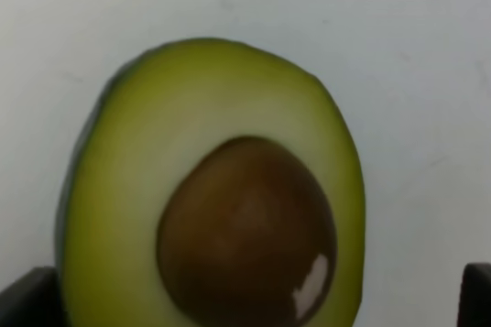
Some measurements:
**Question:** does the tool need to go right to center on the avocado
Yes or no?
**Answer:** no

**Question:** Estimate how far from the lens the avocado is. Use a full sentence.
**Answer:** The distance from the camera to the avocado comes out to 9.0 centimeters.

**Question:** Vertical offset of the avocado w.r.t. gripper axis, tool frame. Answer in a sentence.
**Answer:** Measured in the wrist cam image, the avocado's vertical distance from the end effector's aim line is 3.0 centimeters up.

